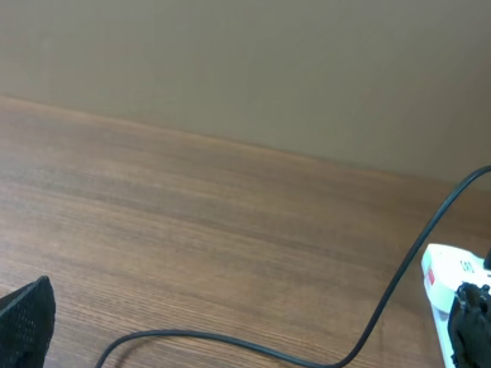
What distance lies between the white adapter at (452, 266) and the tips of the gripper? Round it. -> 29 cm from the fingertips.
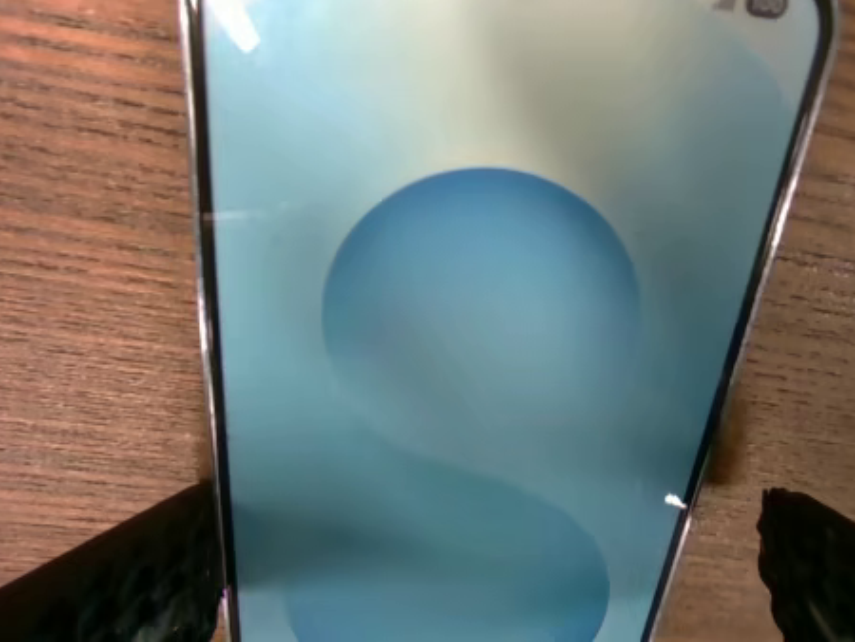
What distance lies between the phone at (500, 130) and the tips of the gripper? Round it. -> 6 cm from the fingertips.
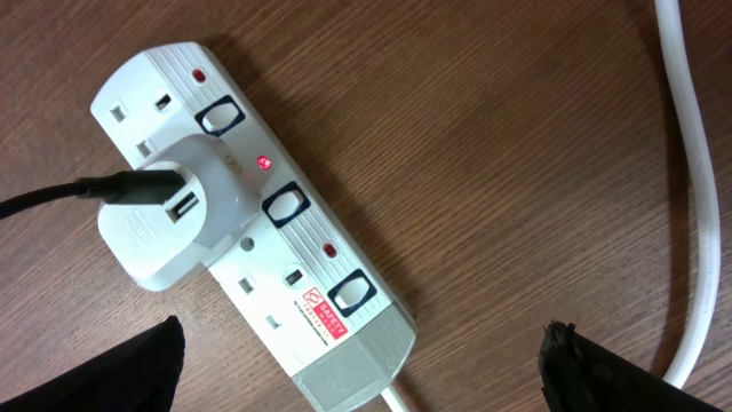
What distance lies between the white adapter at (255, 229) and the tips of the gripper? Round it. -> 10 cm from the fingertips.
